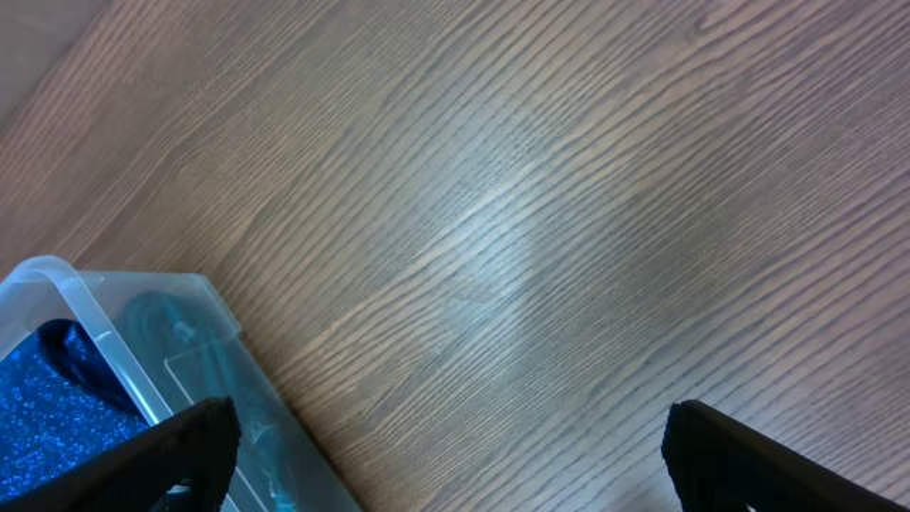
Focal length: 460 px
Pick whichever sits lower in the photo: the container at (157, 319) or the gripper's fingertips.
the gripper's fingertips

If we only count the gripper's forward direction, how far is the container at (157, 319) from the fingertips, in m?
0.22 m

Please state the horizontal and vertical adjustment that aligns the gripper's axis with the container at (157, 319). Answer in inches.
left: 9 in; down: 5 in

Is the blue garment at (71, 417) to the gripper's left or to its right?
left

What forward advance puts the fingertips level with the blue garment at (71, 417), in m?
0.16 m

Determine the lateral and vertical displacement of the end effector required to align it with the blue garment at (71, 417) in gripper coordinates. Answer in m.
left: 0.25 m; down: 0.15 m

